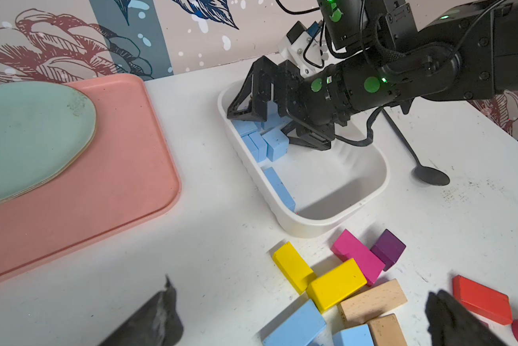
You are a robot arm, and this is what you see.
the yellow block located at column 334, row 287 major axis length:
0.060 m
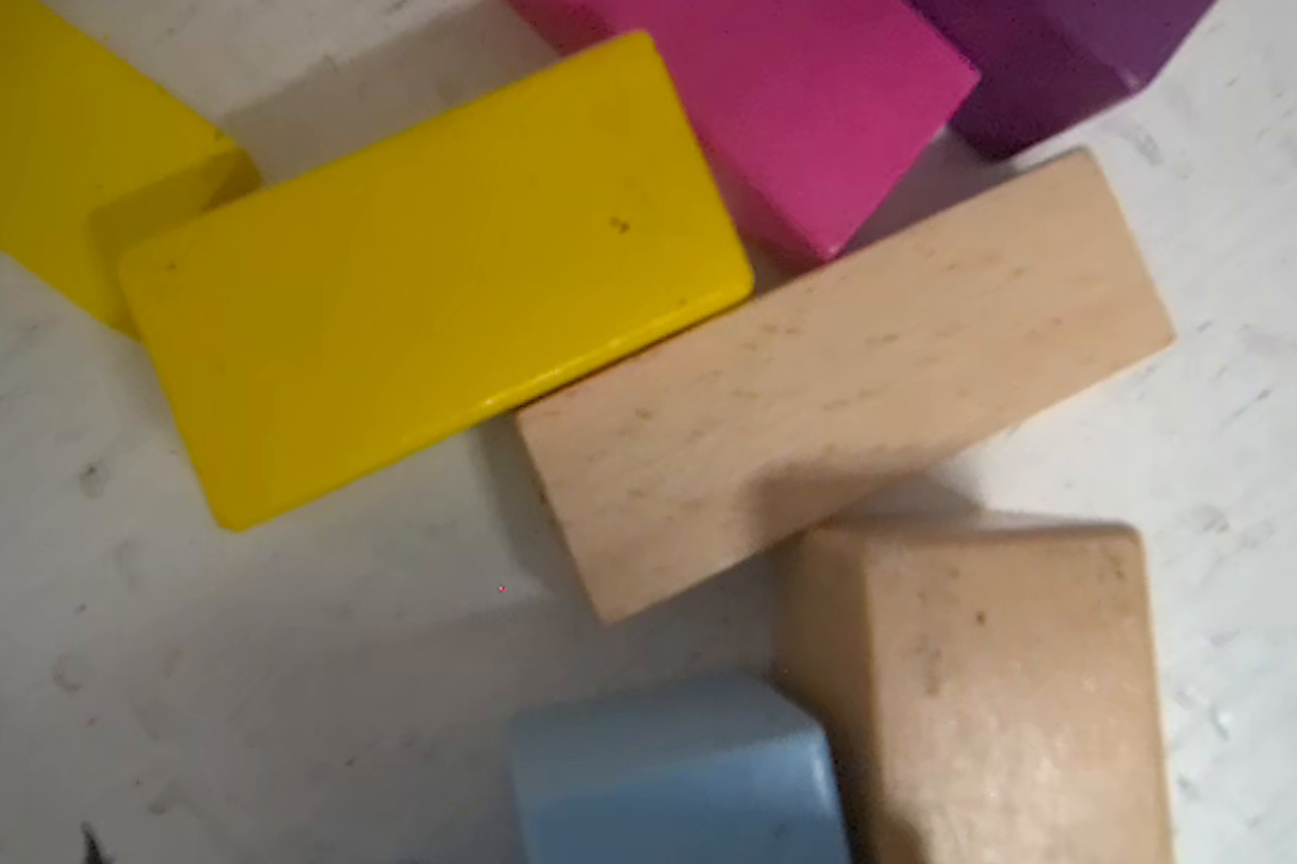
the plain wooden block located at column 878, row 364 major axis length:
0.074 m
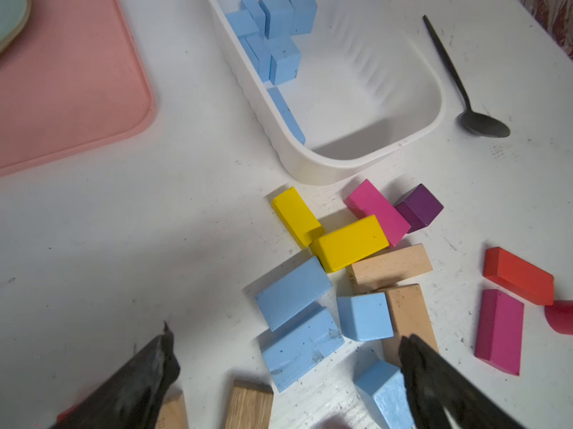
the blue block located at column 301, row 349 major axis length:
0.059 m
